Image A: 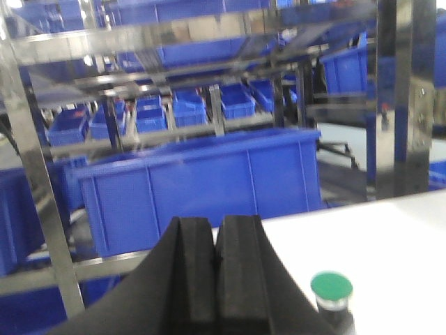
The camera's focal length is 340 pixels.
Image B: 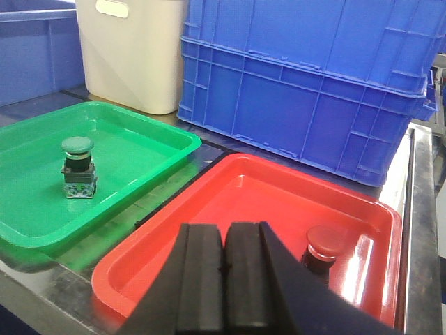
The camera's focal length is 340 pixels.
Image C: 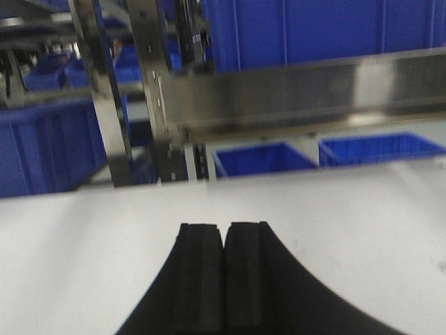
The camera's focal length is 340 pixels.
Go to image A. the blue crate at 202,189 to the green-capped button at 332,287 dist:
37.2 cm
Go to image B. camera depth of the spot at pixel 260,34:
56.7 cm
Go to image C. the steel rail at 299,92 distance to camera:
49.1 cm
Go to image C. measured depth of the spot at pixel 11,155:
63.7 cm
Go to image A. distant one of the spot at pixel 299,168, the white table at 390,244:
the spot at pixel 299,168
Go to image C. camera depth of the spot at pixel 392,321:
29.3 cm
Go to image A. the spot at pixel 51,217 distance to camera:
62.2 cm
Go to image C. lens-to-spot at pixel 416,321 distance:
29.0 cm
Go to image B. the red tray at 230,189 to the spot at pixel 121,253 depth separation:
17.2 cm
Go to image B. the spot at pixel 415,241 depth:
42.9 cm
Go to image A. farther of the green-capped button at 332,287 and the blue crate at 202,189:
the blue crate
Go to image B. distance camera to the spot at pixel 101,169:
51.9 cm
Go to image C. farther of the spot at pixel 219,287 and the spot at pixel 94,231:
the spot at pixel 94,231
